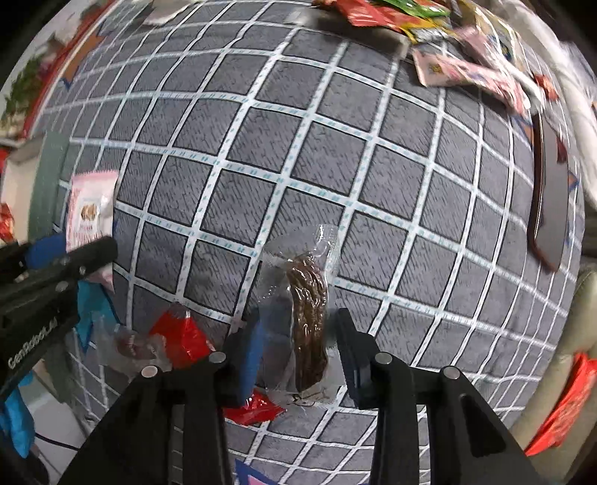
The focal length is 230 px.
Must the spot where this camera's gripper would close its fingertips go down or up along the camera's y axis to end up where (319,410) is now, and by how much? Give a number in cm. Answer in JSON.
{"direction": "down", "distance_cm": 6.1}

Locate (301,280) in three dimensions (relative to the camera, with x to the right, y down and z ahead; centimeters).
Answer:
(0.0, 1.2, 11.1)

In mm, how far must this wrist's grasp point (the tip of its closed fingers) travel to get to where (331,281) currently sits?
31

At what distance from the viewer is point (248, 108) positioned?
4.22 inches

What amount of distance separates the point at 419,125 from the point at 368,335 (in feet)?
0.39

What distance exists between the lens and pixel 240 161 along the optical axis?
11.0 cm

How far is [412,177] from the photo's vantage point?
11.0cm

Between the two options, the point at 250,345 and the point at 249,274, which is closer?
the point at 250,345

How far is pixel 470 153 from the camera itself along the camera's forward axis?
0.11 m

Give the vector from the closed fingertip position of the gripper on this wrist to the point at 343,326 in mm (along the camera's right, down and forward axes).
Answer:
(18, -4, -30)

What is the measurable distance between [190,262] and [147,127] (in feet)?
0.31

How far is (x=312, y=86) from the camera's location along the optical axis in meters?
0.11

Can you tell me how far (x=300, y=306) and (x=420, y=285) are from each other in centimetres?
6.7

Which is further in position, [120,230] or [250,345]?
[120,230]

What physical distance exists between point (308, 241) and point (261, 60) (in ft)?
0.39

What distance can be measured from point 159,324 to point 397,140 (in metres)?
0.17

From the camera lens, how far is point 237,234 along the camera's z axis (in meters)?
0.11

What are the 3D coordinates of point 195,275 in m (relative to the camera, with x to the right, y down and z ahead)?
(-0.056, 0.011, 0.114)

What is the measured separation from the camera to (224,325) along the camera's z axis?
0.381ft

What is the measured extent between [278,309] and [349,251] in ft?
0.15

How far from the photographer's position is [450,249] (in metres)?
0.11

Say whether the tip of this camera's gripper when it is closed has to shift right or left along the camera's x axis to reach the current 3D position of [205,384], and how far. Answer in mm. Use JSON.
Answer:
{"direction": "left", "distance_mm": 32}

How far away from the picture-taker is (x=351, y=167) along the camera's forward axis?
11.0 centimetres

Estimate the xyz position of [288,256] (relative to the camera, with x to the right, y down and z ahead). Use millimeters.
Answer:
(-6, 1, 113)

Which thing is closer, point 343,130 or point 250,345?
point 250,345
